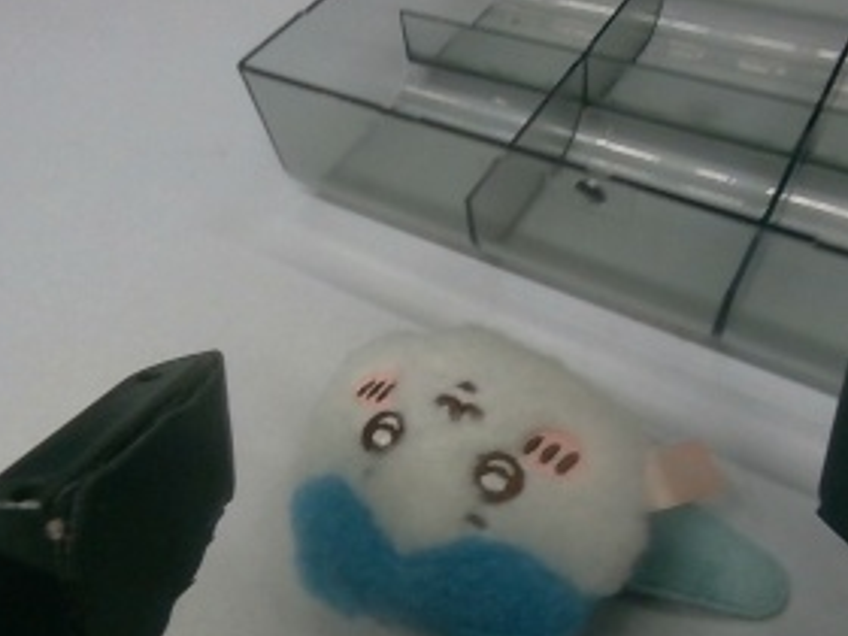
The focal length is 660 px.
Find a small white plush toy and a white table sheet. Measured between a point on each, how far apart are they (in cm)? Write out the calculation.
Small white plush toy: pixel (470, 492), depth ≈ 10.2 cm
White table sheet: pixel (46, 180), depth ≈ 21.1 cm
Difference in the image plane ≈ 15.5 cm
Depth difference = 21.1 - 10.2 = 10.9 cm
Distance = √(difference in the image plane² + depth difference²) = √(15.5² + 10.9²) = 18.9 cm
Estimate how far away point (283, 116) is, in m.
0.158
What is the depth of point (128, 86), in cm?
23.7
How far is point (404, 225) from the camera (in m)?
0.176
